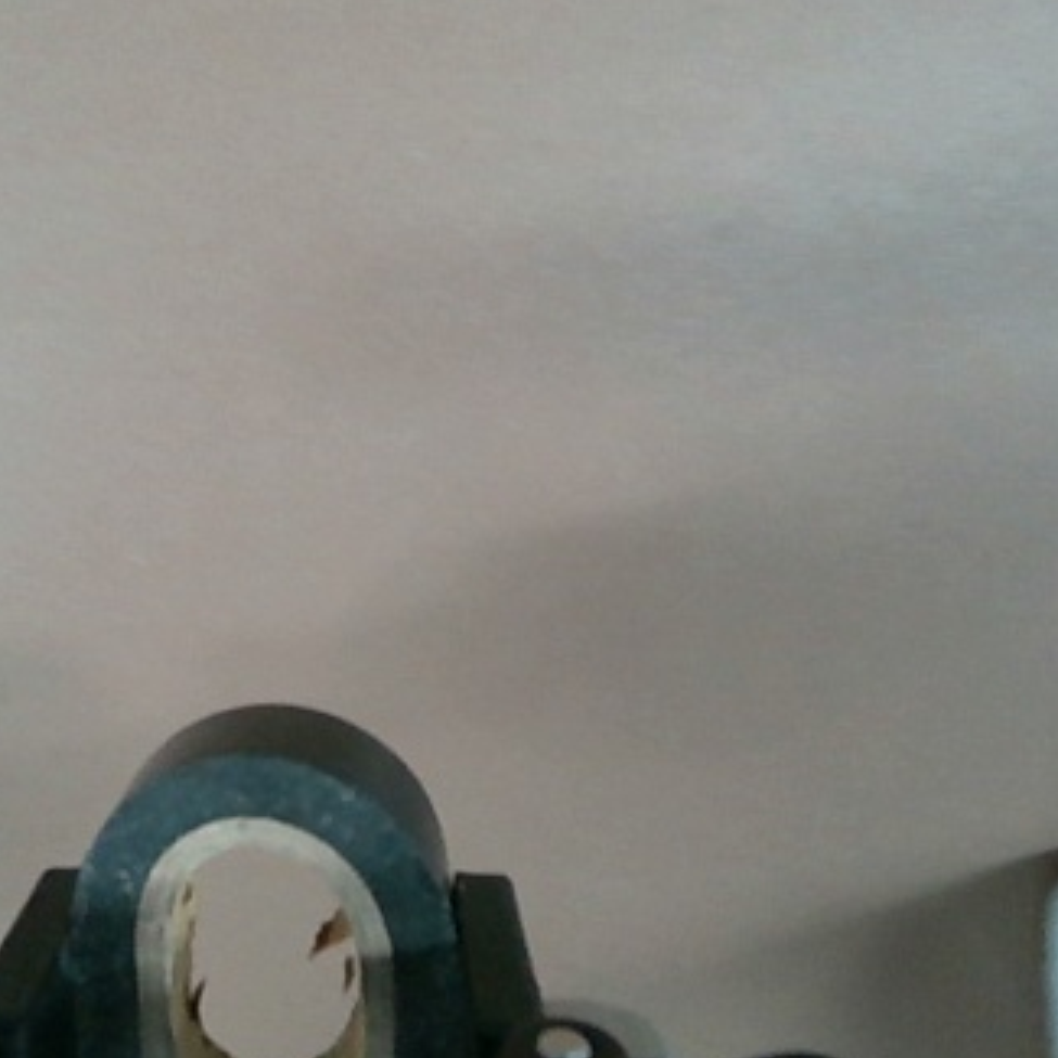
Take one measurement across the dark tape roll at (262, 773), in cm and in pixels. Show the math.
Physical span ≈ 4.3 cm
Edge pixels: (77, 1002), (461, 947)
Apparent span = √((461 − 77)² + (1002 − 947)²) = 388 px
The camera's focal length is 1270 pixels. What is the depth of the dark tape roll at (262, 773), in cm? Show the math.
Distance from the camera = focal length × physical span ÷ apparent span = 1270 × 4.3 ÷ 388 = 14.1 cm
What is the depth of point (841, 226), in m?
0.28
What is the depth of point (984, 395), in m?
0.29
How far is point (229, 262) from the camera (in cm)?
27.1
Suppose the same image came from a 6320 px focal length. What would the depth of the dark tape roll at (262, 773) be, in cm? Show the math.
Distance from the camera = focal length × physical span ÷ apparent span = 6320 × 4.3 ÷ 388 = 70.0 cm
